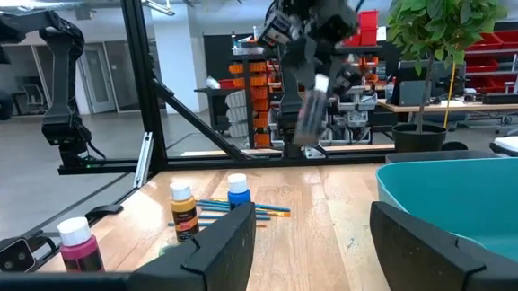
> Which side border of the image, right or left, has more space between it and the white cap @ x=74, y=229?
Right
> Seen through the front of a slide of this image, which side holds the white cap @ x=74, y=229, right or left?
Left
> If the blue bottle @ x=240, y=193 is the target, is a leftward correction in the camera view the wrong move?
No
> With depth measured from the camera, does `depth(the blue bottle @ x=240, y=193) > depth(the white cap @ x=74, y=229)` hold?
Yes
